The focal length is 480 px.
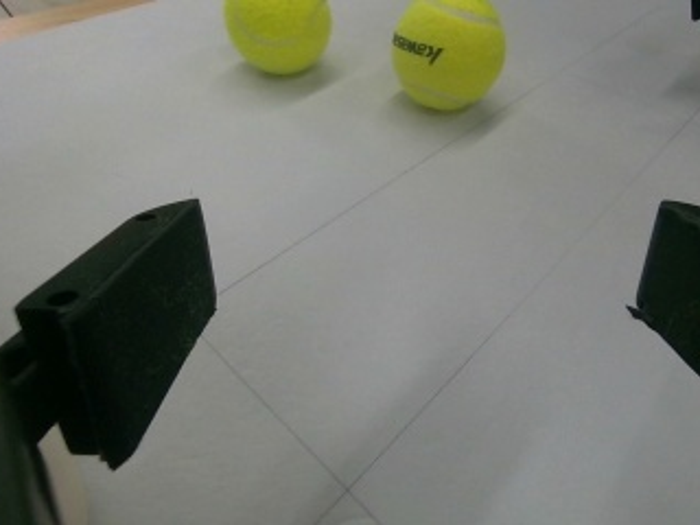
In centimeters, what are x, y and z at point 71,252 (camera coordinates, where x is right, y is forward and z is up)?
(-11.8, 21.3, 0.4)

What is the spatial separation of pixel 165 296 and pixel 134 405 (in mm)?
18

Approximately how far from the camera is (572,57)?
1.138 feet

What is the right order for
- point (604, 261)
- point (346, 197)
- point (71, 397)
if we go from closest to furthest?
point (71, 397) → point (604, 261) → point (346, 197)

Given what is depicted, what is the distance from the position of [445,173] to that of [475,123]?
5.6 centimetres

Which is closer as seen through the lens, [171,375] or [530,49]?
[171,375]

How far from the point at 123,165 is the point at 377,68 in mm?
175

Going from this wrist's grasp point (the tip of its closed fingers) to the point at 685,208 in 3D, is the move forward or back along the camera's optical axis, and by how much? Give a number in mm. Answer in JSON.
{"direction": "back", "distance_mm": 26}

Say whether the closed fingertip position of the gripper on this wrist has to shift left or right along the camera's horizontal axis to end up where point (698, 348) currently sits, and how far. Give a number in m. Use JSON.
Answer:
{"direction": "right", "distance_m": 0.045}

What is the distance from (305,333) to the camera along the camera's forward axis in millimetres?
185

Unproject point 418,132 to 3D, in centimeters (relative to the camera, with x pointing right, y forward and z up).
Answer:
(4.1, 27.7, 7.7)

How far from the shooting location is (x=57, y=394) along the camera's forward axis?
0.221 feet

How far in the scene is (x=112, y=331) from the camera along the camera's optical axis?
0.226ft

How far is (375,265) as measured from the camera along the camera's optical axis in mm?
208

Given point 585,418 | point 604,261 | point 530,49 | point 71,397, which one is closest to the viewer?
point 71,397

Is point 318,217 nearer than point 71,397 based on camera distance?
No

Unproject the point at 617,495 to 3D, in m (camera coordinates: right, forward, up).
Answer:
(0.085, 0.142, -0.074)

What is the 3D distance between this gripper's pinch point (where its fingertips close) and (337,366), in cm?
8.3

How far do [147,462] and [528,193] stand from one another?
204mm

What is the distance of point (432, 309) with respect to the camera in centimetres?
19.1

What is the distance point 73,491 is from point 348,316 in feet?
0.34

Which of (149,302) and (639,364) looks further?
(639,364)

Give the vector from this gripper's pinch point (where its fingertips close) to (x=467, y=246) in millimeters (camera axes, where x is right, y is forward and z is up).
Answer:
(39, 108, 3)

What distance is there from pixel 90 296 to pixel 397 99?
0.27 meters

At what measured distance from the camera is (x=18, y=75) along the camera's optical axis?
319mm

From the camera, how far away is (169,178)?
0.811 ft

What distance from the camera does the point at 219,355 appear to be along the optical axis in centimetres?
17.8
